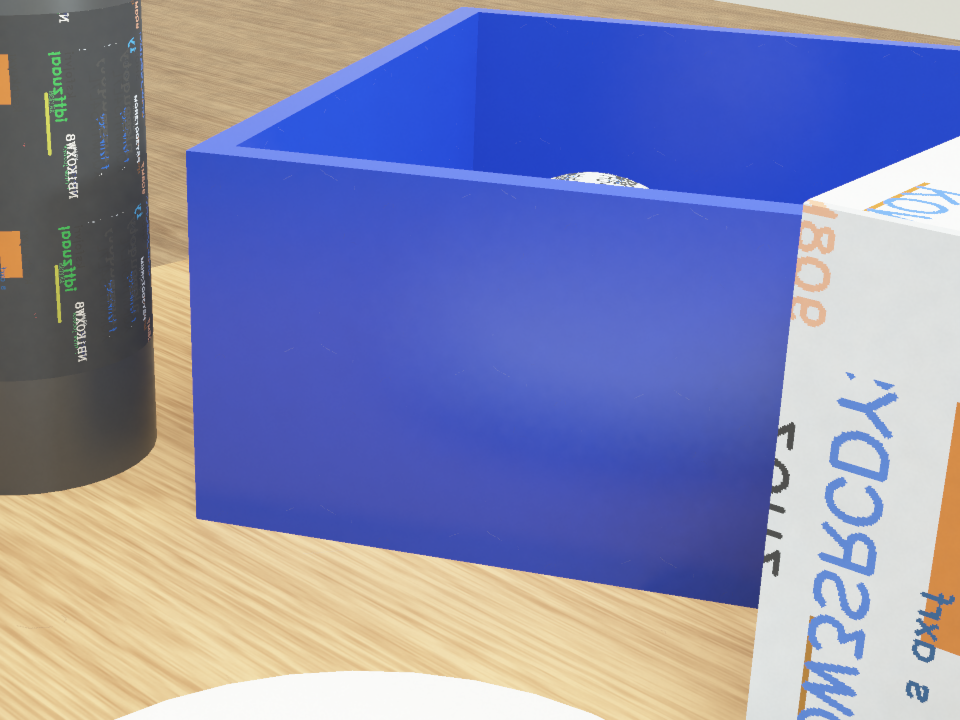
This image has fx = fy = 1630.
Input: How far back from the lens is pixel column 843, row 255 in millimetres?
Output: ~326 mm
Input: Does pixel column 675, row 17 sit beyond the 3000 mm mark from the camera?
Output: yep
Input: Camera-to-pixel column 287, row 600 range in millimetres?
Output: ~473 mm
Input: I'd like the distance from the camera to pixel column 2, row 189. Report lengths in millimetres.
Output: ~493 mm
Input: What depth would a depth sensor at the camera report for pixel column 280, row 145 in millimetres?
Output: ~519 mm
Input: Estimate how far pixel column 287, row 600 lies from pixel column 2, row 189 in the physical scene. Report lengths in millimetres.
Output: ~152 mm
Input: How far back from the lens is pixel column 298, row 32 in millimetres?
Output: ~4999 mm
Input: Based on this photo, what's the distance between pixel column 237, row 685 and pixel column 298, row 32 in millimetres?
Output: ~4750 mm
